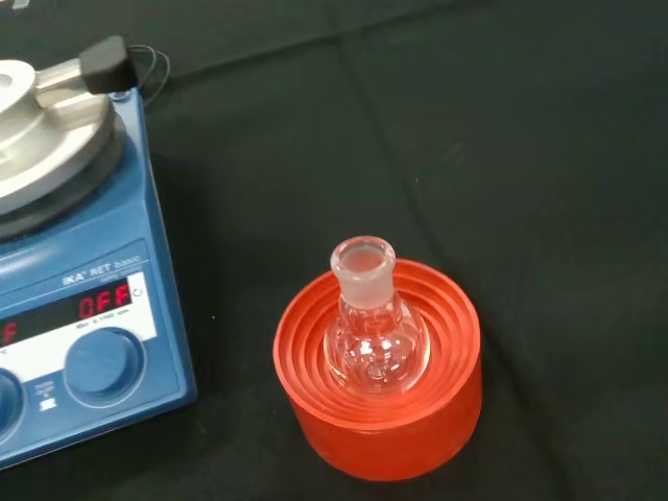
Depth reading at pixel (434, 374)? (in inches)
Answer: 11.3 inches
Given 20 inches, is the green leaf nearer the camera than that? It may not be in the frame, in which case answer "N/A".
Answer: N/A
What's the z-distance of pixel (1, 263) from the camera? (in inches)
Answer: 14.2 inches
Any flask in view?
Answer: yep
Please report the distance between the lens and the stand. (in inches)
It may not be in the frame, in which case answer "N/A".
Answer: 10.3 inches
